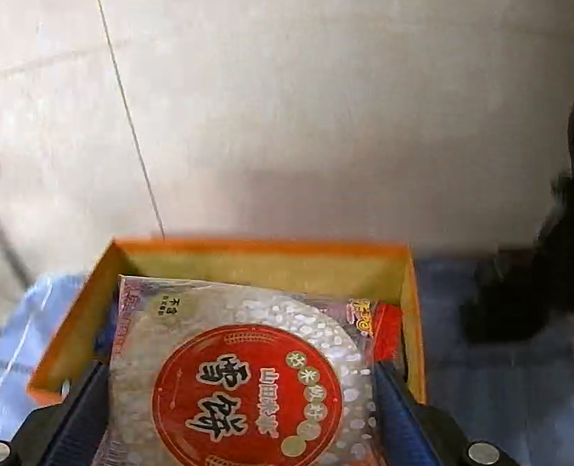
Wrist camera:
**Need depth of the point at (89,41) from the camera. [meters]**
Approximately 0.391 m.

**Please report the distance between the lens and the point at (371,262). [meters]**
Approximately 0.450 m.

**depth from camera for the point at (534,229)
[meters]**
Approximately 0.473 m.

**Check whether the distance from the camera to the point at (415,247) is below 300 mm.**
Nope.

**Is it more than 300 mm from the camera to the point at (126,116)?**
Yep.

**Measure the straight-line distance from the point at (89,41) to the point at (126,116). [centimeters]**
Approximately 9.6 cm.

